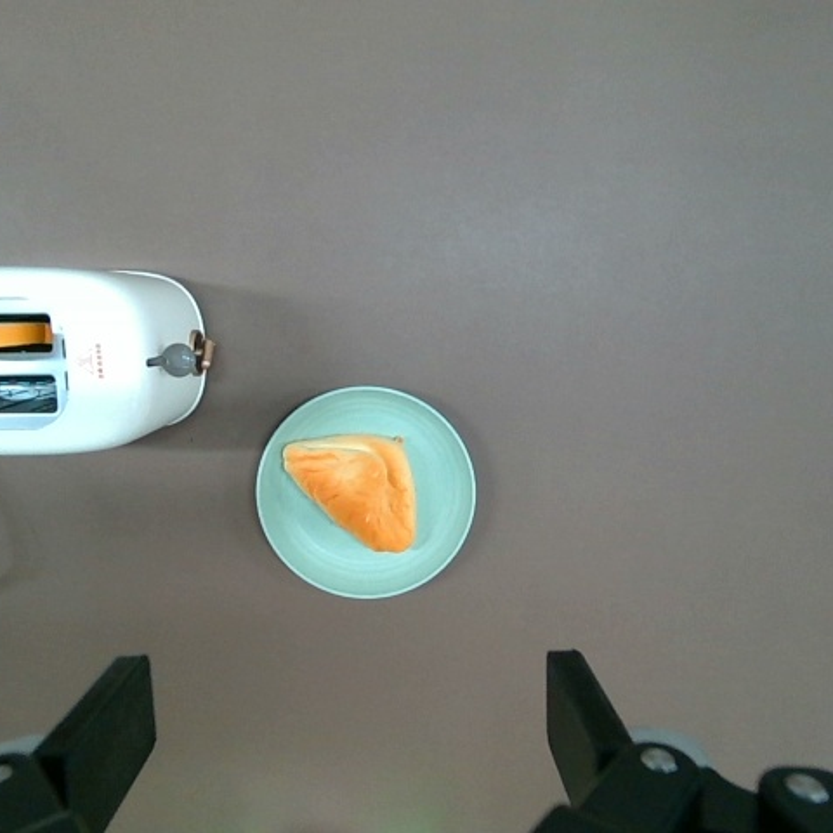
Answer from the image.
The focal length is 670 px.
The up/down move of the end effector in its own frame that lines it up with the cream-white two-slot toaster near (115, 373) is 45 mm up.
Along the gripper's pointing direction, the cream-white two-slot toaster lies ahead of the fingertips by 303 mm.
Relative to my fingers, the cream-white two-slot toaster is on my left.
